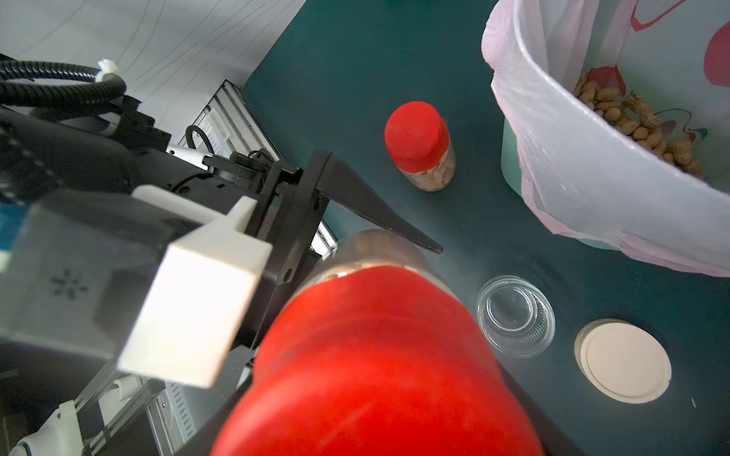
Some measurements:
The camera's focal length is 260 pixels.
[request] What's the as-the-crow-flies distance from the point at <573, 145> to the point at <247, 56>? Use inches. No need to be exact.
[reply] about 27 inches
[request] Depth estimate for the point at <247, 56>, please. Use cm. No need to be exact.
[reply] about 60 centimetres
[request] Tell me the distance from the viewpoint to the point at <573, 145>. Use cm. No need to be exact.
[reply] about 14 centimetres
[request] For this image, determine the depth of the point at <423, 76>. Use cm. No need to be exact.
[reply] about 43 centimetres
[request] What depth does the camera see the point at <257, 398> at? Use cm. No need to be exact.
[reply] about 5 centimetres
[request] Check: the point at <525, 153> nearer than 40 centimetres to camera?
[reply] yes
